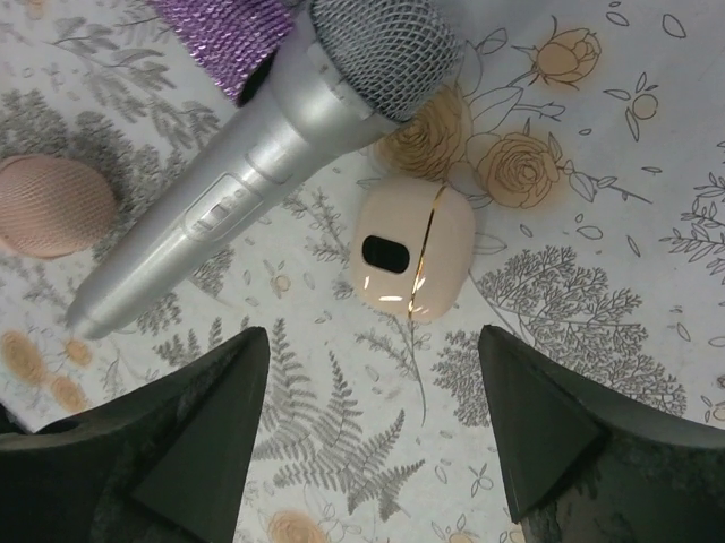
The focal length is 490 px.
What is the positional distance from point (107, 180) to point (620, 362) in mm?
249

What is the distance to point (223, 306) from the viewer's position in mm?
247

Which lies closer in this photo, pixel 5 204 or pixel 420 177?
pixel 420 177

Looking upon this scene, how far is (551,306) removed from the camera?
0.609ft

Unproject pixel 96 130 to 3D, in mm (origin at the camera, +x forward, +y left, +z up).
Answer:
(241, 129, 69)

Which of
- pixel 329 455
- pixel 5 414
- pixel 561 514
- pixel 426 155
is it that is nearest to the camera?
pixel 561 514

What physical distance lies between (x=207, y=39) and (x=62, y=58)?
0.381ft

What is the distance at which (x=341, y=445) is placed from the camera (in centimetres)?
24.7

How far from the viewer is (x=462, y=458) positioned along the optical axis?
22.3cm

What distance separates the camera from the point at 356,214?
20.5cm

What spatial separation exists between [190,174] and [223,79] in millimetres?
38

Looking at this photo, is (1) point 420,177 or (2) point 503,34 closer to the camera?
(2) point 503,34

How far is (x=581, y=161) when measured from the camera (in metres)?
0.17

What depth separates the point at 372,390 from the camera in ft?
0.75

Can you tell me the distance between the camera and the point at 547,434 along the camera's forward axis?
9.0 cm

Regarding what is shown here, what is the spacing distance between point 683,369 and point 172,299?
9.18 inches

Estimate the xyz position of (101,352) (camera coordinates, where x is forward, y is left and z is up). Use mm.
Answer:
(294, 155, -48)
